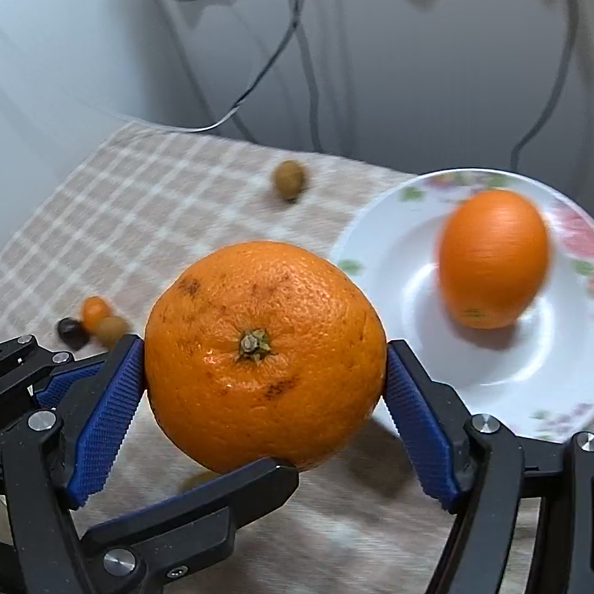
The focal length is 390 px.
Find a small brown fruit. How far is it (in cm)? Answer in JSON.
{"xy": [290, 174], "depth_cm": 29.5}
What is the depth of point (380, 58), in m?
0.37
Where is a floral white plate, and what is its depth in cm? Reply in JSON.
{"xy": [544, 375], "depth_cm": 15.5}
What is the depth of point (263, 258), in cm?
10.5
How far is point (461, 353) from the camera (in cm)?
18.7
